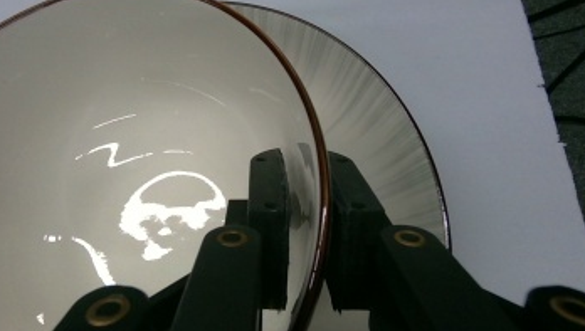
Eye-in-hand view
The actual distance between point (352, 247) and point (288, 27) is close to 4 in.
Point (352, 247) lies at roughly 3 in from the camera.
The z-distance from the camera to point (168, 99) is 5 in.
